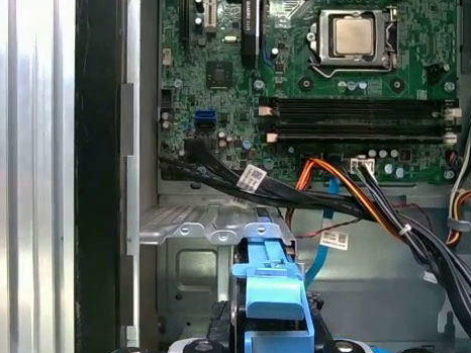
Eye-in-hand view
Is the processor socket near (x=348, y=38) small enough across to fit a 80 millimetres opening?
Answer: Yes
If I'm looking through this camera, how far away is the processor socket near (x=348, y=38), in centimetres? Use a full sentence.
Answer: The processor socket near (x=348, y=38) sits 32.1 centimetres from the camera.
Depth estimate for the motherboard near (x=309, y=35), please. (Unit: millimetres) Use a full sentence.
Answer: From where the picture was taken, the motherboard near (x=309, y=35) is about 325 millimetres away.
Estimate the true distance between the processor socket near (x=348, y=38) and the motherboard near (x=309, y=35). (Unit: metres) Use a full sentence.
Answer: The Euclidean distance from the processor socket near (x=348, y=38) to the motherboard near (x=309, y=35) measures 0.031 metres.
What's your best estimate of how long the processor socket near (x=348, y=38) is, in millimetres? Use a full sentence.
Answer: The longest side of the processor socket near (x=348, y=38) is approximately 72 millimetres.
